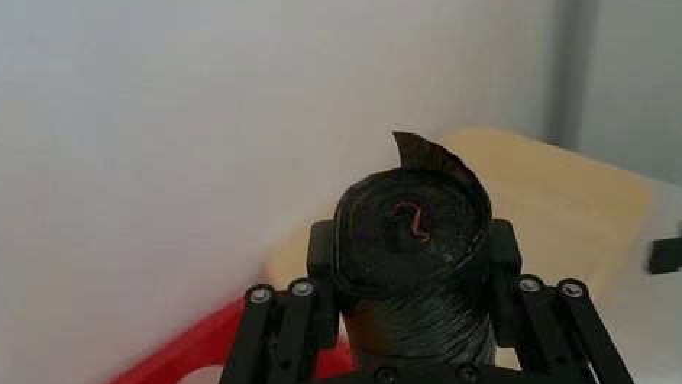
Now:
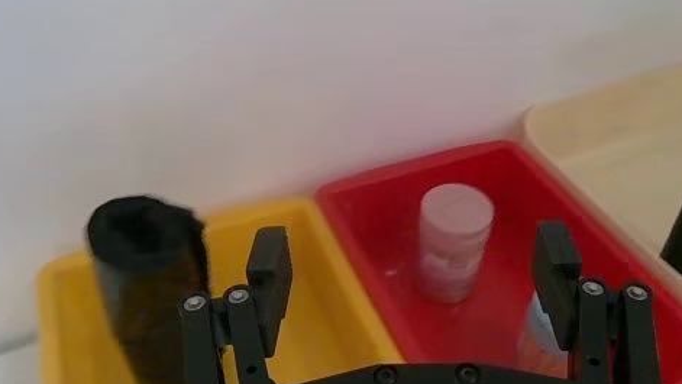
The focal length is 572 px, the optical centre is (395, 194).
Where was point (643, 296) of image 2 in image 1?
on the gripper
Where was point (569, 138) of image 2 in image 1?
hidden
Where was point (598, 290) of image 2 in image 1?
on the gripper
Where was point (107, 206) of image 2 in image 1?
out of view
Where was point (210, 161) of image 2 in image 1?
out of view
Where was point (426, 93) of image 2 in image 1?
[144, 277]
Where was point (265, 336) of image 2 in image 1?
on the gripper
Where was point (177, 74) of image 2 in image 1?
out of view
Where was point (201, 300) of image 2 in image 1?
on the gripper
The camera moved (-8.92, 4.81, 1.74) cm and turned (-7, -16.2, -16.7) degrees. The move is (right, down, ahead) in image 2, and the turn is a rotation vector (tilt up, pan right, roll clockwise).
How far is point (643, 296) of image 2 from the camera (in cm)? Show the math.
In image 1: it moves with the camera, so can't triangulate
Estimated depth ≈ 15.2 cm
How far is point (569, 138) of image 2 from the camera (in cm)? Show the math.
In image 1: hidden, so can't triangulate
Estimated depth ≈ 58.2 cm
